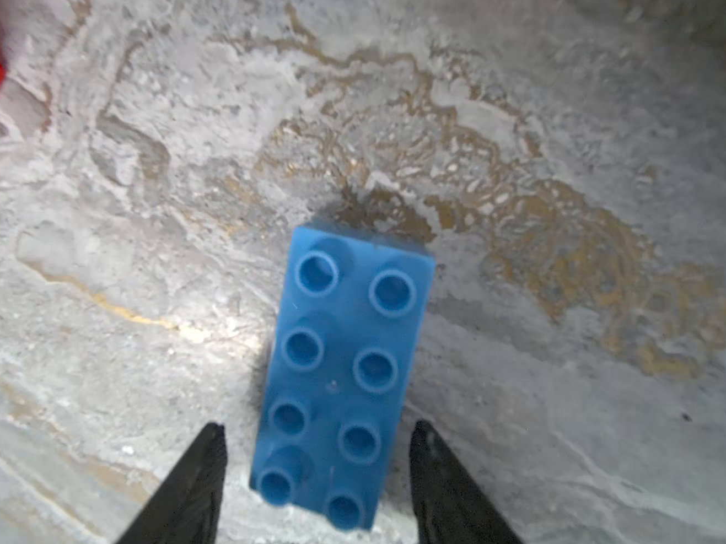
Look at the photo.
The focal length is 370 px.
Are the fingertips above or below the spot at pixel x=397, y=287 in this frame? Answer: Below.
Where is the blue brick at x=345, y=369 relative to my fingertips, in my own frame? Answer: Right by 1 cm, up by 3 cm, back by 0 cm.
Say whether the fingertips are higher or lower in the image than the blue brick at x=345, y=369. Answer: Lower.
